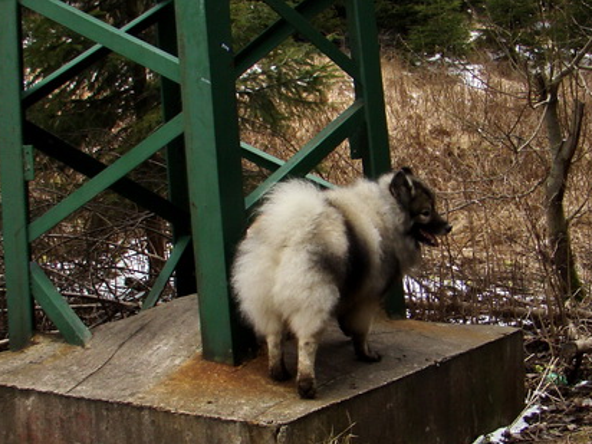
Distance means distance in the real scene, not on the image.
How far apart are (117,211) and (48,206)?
726 mm

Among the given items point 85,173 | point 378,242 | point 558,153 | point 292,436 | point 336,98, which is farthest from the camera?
point 336,98

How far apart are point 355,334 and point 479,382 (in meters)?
0.98

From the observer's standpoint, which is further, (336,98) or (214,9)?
(336,98)

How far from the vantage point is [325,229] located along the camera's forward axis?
4731 mm

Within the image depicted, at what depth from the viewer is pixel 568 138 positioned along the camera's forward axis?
7.48 metres

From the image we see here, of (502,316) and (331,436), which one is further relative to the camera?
(502,316)

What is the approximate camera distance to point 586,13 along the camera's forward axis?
11979 mm

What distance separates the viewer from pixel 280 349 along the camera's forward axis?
15.8 ft

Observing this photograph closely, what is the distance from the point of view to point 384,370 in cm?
516

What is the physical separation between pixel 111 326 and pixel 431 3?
12.3 meters

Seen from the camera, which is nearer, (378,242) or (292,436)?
(292,436)

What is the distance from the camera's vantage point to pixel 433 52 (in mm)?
17561

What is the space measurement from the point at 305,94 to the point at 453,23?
758 centimetres

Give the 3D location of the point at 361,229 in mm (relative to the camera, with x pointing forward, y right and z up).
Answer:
(4981, 345, -39)

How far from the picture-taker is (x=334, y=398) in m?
4.62

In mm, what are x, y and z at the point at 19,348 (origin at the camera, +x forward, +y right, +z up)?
(5892, -1682, -776)

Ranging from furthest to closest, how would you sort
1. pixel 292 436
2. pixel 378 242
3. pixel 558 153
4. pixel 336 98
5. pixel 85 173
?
1. pixel 336 98
2. pixel 558 153
3. pixel 85 173
4. pixel 378 242
5. pixel 292 436

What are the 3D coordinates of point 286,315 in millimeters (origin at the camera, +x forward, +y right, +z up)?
(4645, -44, -458)

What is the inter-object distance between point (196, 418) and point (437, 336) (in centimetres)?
194

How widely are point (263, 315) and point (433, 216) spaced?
125 cm

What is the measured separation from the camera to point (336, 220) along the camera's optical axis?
4823mm

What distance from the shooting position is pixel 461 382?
5531 mm
